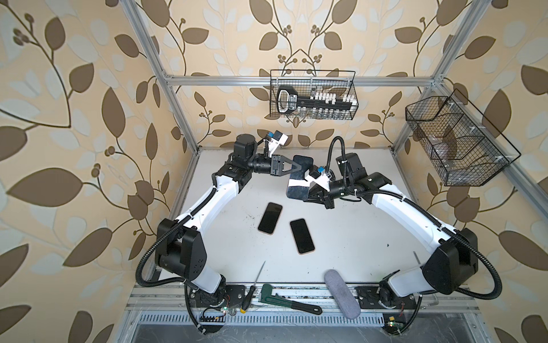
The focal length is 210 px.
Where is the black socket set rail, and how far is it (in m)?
(288, 101), 0.852 m
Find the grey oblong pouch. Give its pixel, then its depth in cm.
(332, 278), 76.5 cm
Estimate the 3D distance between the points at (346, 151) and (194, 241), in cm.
100.1
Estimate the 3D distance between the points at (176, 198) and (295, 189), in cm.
71.0
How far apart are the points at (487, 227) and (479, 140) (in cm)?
29.4
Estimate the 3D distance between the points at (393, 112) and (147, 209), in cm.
122.1
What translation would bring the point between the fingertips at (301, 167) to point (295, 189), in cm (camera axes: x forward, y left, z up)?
0.3, 1.9, -6.9
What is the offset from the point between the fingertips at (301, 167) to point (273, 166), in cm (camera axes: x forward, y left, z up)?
-4.7, 9.0, 0.4
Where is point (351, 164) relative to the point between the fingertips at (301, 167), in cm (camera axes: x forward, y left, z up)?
-6.8, -14.0, 0.9
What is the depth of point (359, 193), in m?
0.583
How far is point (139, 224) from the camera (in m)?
0.805
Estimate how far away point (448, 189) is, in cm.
87.6
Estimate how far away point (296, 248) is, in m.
0.860
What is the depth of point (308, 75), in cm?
92.5
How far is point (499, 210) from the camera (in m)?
0.669
